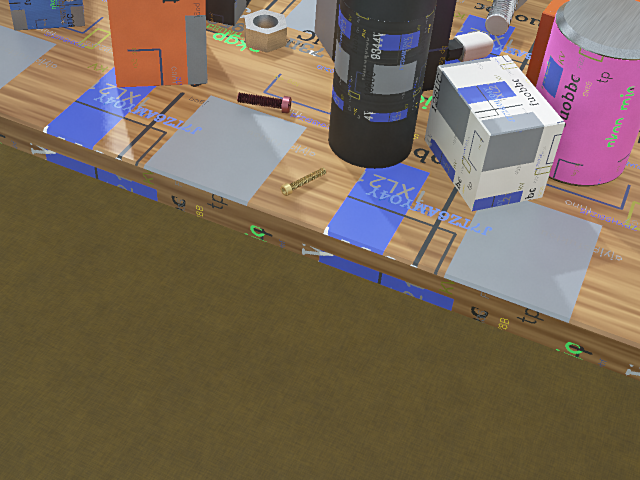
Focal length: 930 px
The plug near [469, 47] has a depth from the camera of 73 centimeters.
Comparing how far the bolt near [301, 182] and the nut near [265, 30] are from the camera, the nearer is the bolt.
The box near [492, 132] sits 57 centimeters from the camera.
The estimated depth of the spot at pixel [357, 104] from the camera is 60 centimeters.
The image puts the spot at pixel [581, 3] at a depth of 60 centimeters.
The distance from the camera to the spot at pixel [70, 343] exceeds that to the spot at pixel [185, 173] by 91 centimeters.
